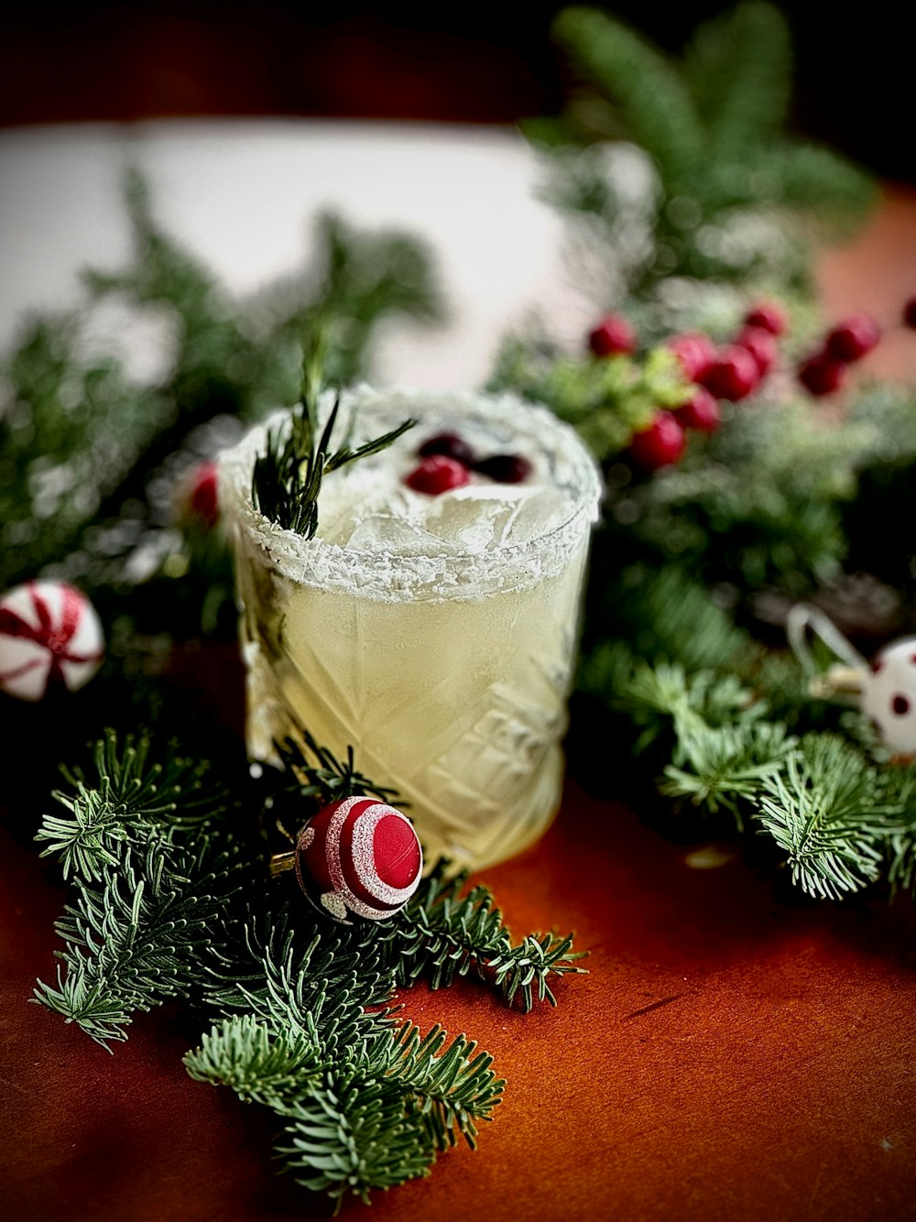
How far off is the red striped ornament at (358, 859) from the white sugar rim at (417, 568)?
65mm
Where along the depth axis is the rosemary sprig garnish at (306, 457), counting from the camera?
461mm
I want to know how far the red striped ornament at (358, 859) is from the camera.
433mm
is the white sugar rim at (417, 568) closer than 850mm to the camera
yes
